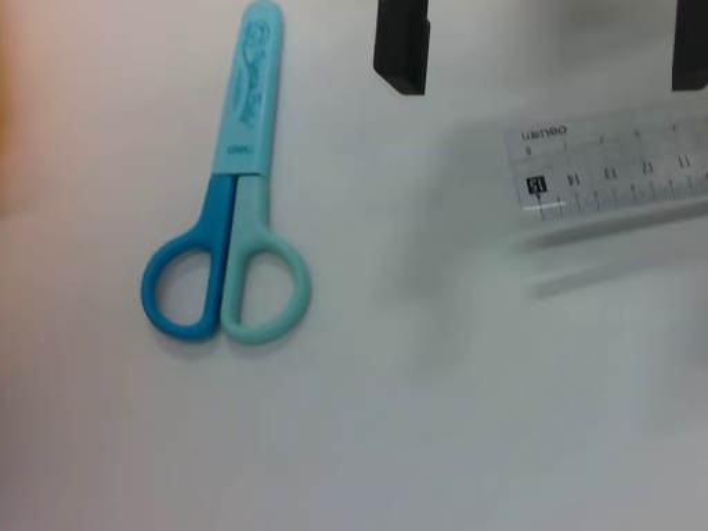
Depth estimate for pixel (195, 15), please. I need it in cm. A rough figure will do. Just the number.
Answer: 31
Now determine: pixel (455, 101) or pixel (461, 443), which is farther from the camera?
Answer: pixel (455, 101)
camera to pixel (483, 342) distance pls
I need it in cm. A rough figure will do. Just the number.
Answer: 24
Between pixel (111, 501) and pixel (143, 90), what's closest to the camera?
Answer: pixel (111, 501)
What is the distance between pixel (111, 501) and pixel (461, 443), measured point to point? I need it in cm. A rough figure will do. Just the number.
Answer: 11
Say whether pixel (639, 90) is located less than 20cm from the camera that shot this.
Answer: no
